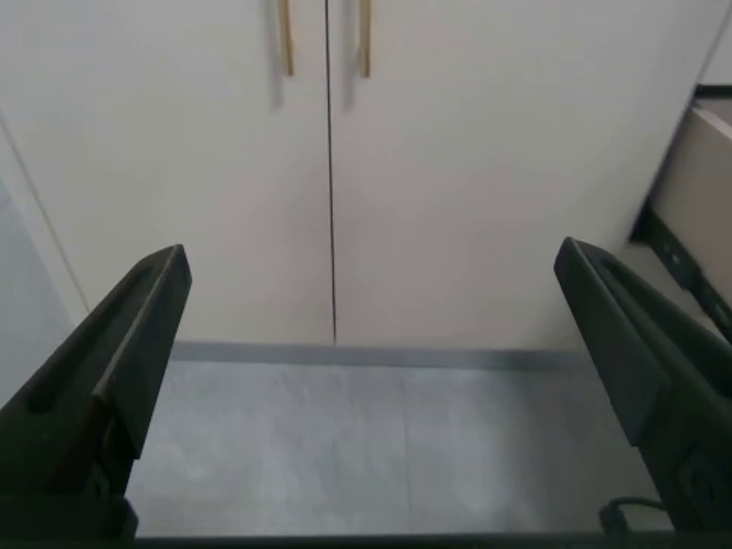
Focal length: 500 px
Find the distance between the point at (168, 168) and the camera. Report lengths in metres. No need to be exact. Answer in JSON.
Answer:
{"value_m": 0.64}
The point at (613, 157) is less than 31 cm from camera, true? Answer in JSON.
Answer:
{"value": false}
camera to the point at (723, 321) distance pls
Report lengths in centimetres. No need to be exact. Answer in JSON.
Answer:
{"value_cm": 56}
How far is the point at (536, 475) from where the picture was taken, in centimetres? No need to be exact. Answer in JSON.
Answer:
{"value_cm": 81}
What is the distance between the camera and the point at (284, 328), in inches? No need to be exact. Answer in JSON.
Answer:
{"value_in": 33}
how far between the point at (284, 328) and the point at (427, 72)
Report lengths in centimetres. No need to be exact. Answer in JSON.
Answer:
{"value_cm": 48}
